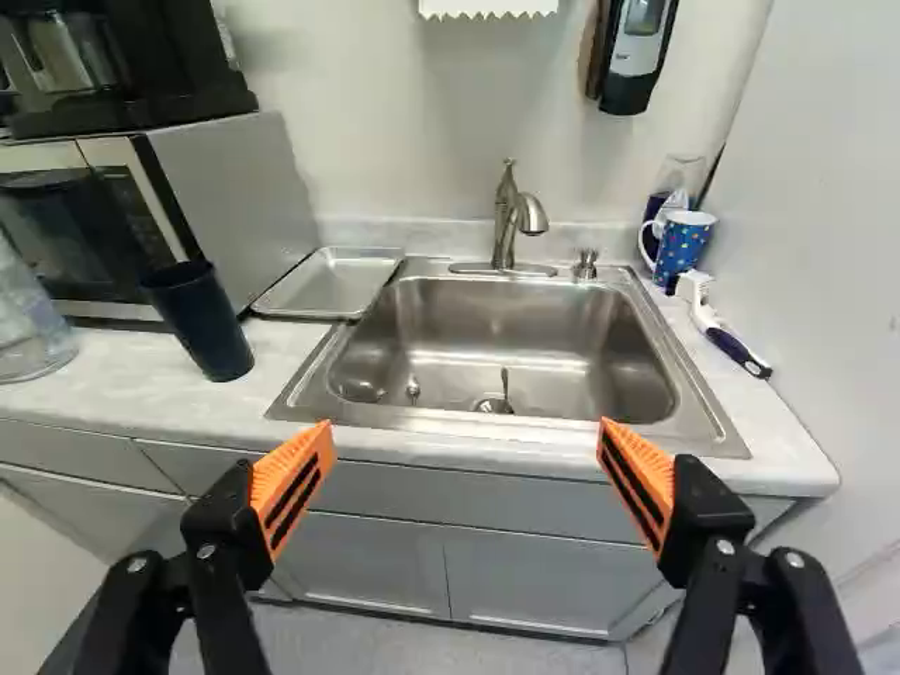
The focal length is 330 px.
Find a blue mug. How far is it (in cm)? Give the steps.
Pixel: (685, 232)
Opposite edges: (666, 212), (693, 266)
Size in pixels = sqrt((693 - 666)**2 + (266 - 212)**2) = 60 px
True size ~ 11.4 cm
Distance = focal length * true size / size in pixels = 330 * 11.4 / 60 = 62.7 cm
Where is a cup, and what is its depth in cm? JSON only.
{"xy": [186, 291], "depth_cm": 39.3}
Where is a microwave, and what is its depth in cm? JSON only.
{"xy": [104, 210], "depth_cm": 44.3}
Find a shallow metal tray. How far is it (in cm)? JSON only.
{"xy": [335, 284], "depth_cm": 71.5}
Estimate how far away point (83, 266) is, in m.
0.51
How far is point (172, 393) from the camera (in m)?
0.47
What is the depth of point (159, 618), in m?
0.10
